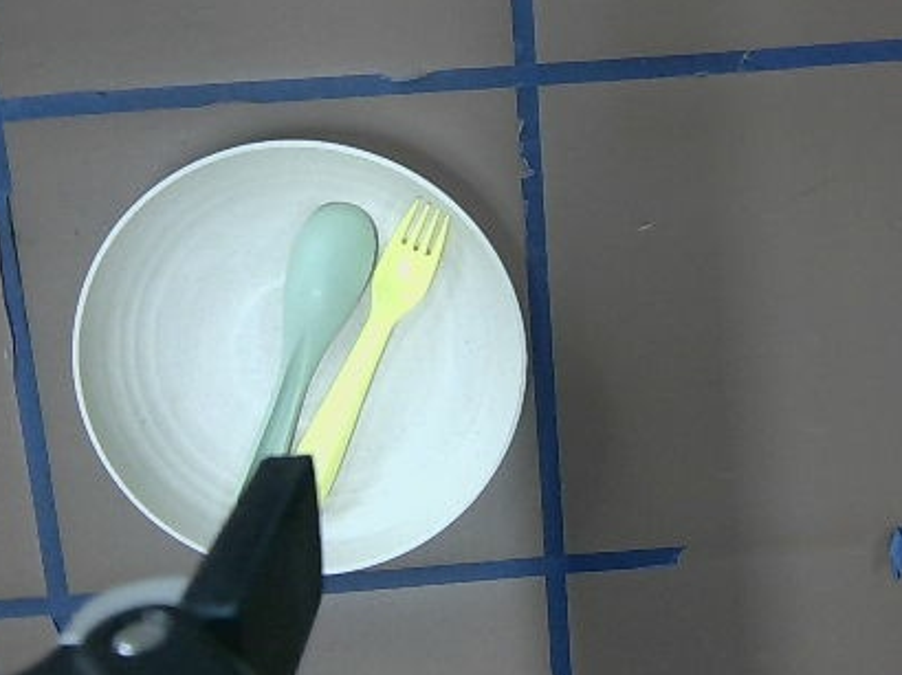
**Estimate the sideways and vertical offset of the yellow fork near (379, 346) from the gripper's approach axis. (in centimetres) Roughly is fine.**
10 centimetres left, then 8 centimetres down.

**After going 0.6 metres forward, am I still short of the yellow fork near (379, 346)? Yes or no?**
No.

